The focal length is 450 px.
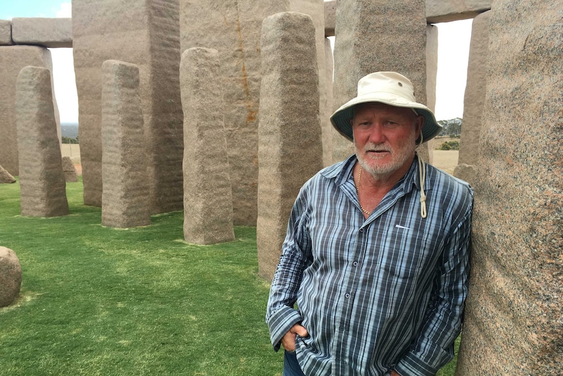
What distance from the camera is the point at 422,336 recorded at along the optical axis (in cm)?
144

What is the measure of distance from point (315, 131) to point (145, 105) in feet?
13.7

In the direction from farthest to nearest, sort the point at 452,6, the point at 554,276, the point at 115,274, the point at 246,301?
the point at 452,6 > the point at 115,274 > the point at 246,301 > the point at 554,276

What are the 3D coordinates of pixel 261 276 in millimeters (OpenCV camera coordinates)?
(-192, 850, 4355)

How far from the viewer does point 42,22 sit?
12461 mm

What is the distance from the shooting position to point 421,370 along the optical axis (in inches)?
55.5

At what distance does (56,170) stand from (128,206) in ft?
5.71

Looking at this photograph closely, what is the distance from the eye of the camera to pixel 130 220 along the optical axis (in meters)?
6.45

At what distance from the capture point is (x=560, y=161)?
0.95 m

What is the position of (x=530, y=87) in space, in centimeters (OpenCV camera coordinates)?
(58, -23, 105)

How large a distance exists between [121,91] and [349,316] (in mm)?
5746

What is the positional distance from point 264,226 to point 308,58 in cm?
163

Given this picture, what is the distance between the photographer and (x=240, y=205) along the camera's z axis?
673 centimetres

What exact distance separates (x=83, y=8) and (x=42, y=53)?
5820 millimetres

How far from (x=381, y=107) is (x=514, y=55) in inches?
17.0

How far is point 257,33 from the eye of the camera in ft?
21.2

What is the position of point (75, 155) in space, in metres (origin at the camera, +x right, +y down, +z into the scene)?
(-9.34, -1.45, 20.47)

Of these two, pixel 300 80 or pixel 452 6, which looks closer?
pixel 300 80

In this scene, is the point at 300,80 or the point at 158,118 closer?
the point at 300,80

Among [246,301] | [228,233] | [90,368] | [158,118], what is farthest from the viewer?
[158,118]

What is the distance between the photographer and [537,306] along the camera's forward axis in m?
0.99

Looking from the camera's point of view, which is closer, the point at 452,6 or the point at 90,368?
the point at 90,368

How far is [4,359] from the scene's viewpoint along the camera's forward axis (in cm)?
290
